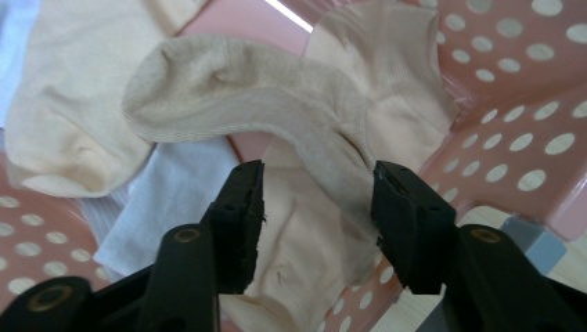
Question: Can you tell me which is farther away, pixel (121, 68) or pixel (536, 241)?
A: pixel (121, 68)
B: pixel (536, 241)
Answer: A

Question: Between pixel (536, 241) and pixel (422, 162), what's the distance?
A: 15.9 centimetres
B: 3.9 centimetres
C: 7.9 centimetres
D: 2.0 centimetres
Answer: C

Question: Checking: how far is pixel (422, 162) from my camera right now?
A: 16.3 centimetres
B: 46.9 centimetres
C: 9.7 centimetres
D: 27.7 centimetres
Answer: A

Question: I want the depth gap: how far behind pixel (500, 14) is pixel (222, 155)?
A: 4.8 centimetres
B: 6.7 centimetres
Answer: A

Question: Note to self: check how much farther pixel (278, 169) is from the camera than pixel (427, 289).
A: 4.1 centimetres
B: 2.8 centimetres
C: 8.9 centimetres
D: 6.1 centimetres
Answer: C

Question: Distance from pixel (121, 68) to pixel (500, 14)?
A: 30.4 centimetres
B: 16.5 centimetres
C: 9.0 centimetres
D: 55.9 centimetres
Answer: B

